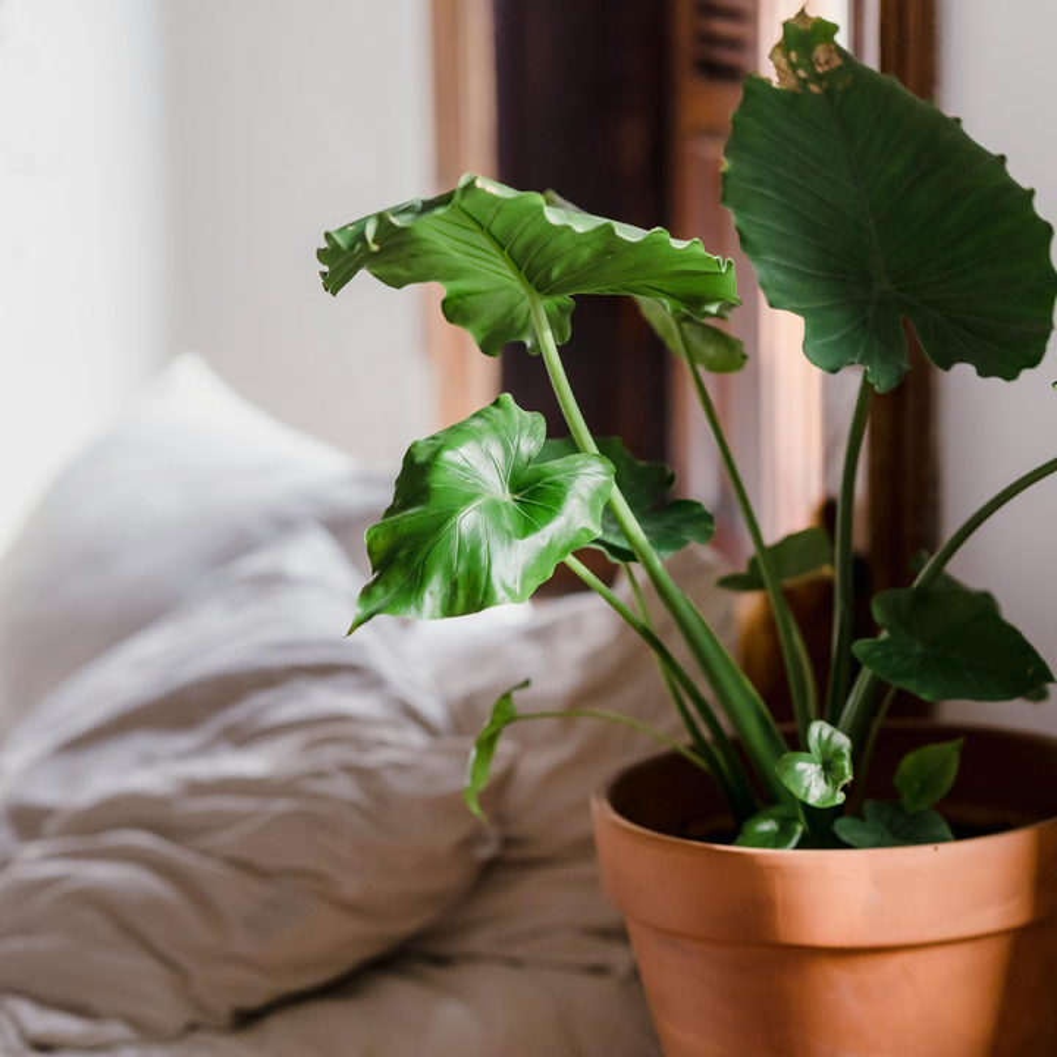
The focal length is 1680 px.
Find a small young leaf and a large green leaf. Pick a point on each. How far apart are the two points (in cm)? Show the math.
Small young leaf: at (479, 517), depth ≈ 89.6 cm
Large green leaf: at (521, 259), depth ≈ 98.5 cm
Gap in the image plane ≈ 15.4 cm
Depth gap = 98.5 − 89.6 = 8.9 cm
Distance = √(gap in the image plane² + depth gap²) = √(15.4² + 8.9²) = 17.8 cm
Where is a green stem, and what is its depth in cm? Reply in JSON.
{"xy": [674, 598], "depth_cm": 106.9}
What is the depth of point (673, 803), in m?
1.248
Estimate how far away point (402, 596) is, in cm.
87.2
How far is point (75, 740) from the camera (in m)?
1.521
